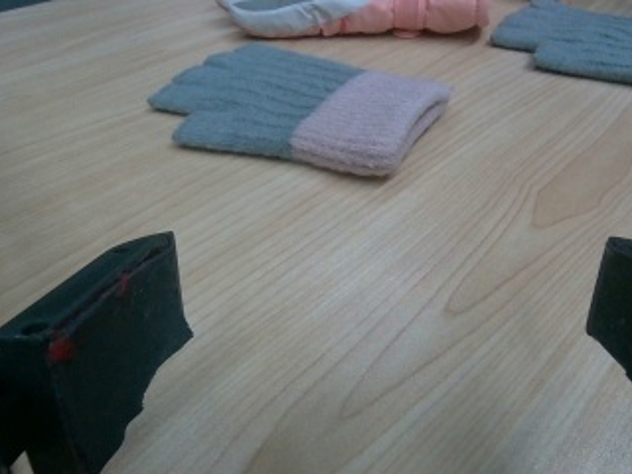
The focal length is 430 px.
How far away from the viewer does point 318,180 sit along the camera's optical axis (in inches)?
7.88

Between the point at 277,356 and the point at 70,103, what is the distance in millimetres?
224

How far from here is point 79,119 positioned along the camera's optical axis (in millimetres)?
255

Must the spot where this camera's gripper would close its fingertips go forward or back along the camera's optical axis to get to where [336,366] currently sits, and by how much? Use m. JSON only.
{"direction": "forward", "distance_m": 0.021}

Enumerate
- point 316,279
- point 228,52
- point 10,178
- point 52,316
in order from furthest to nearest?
1. point 228,52
2. point 10,178
3. point 316,279
4. point 52,316

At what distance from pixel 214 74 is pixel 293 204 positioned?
0.404 feet

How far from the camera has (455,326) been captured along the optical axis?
140 mm

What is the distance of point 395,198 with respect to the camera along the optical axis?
188 mm

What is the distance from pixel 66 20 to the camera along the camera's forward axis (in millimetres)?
380

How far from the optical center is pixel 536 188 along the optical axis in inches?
7.33

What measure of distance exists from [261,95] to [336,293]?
0.135m

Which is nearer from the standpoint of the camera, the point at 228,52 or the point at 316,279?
the point at 316,279

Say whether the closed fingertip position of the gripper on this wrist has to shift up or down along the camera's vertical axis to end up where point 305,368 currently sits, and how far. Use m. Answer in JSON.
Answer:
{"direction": "down", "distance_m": 0.033}

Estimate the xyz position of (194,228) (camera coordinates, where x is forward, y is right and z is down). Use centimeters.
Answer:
(18.3, -5.0, -0.4)

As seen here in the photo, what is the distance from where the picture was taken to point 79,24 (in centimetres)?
37.3

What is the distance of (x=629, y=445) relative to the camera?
0.110 metres

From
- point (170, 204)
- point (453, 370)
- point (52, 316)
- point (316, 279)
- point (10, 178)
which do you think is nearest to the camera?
point (52, 316)

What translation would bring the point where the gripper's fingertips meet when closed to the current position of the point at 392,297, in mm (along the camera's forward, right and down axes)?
(38, 10, 14)

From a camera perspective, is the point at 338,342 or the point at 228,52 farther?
the point at 228,52

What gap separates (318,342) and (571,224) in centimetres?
11.5

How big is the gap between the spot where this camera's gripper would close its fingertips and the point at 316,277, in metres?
0.050

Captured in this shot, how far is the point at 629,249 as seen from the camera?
7.7 cm

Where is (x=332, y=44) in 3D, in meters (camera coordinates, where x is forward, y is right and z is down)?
(0.312, 0.013, -0.140)

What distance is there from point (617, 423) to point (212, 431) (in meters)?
0.114

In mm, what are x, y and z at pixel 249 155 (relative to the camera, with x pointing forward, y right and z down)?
(218, -33, -41)

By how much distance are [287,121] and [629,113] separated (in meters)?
0.189

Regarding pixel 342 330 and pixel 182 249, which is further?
pixel 182 249
